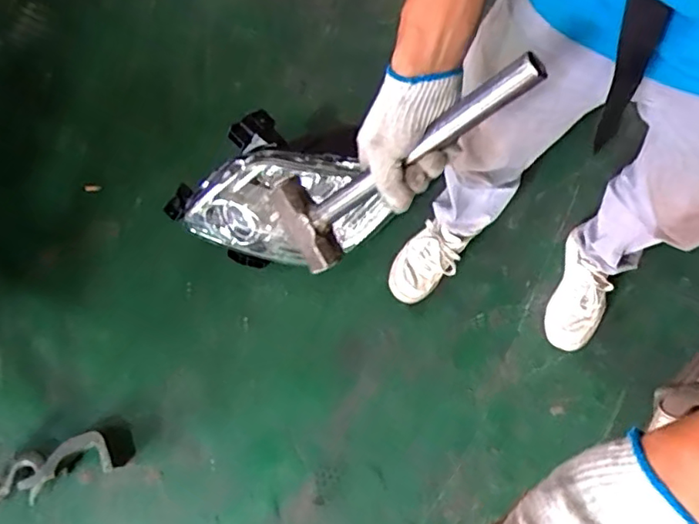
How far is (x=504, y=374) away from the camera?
3.918 feet

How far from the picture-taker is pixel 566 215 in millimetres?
1287

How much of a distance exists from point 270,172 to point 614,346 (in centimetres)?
80.1

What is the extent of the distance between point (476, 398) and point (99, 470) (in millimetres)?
766

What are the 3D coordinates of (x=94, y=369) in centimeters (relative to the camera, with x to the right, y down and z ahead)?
(-54.1, 22.8, 122.2)

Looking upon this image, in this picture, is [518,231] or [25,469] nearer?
[25,469]

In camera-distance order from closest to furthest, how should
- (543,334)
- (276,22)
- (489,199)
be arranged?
1. (489,199)
2. (543,334)
3. (276,22)

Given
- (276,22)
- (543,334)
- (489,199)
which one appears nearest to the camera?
(489,199)

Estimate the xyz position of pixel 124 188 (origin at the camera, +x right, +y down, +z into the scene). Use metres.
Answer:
(-0.482, -0.158, 1.233)

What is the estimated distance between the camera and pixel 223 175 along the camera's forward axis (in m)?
1.074

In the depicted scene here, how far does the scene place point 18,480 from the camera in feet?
3.579

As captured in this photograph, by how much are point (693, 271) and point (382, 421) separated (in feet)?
2.393

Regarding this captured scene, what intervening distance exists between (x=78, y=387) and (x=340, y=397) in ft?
1.770

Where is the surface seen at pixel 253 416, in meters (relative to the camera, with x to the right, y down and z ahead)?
(-0.196, 0.317, 1.181)

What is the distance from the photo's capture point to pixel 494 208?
1091 millimetres

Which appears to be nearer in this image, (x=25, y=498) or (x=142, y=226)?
(x=25, y=498)

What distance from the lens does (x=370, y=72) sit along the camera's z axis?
4.893 feet

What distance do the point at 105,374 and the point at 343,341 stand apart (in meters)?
0.500

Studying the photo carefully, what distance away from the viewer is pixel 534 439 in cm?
114.2

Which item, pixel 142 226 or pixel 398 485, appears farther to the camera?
pixel 142 226

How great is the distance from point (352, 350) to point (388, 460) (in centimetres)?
23.8

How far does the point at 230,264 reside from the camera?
1331 millimetres

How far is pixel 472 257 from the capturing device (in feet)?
4.214
